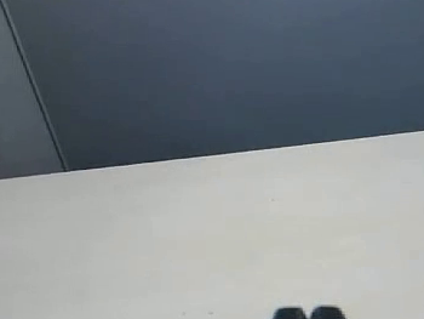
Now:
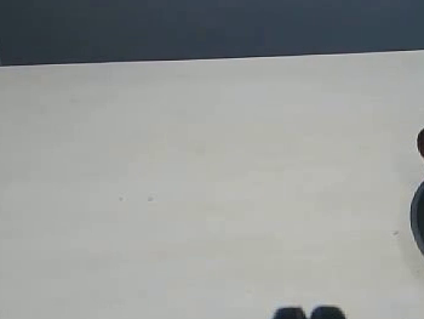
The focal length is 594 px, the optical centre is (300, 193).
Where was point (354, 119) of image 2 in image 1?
[388, 214]
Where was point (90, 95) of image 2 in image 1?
[148, 202]
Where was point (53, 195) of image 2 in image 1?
[126, 315]
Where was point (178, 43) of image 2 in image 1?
[221, 124]
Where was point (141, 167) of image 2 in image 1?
[199, 281]
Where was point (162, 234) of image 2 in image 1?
out of view
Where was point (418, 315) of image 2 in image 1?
out of view
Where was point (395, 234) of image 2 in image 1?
out of view
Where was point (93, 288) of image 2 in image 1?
out of view
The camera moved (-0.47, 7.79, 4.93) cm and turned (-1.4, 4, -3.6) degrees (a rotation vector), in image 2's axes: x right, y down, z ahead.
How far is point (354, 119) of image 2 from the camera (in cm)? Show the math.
Match in image 1: (388, 214)
Lens distortion: small
With the camera's turn undone = (388, 214) rotated by (1.4, -4, 3.6) degrees = (345, 204)
Parallax in y = 204 − 119 = 85 px
Pixels from centre = 204 − 193 = 11 px
Depth = (focal length × move down − pixels from centre × move ahead) / parallax = (594 × 7.79 − 11 × 4.93) / 85 = (4627.26 − 54.23) / 85 = 4573.03 / 85 = 53.8 cm
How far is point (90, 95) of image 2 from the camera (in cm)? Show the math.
Match in image 1: (148, 202)
Lens distortion: small
With the camera's turn undone = (148, 202) rotated by (1.4, -4, 3.6) degrees = (103, 176)
Parallax in y = 176 − 95 = 81 px
Pixels from centre = 176 − 193 = -17 px
Depth = (focal length × move down − pixels from centre × move ahead) / parallax = (594 × 7.79 − (-17) × 4.93) / 81 = (4627.26 − (-83.81)) / 81 = 4711.07 / 81 = 58.2 cm
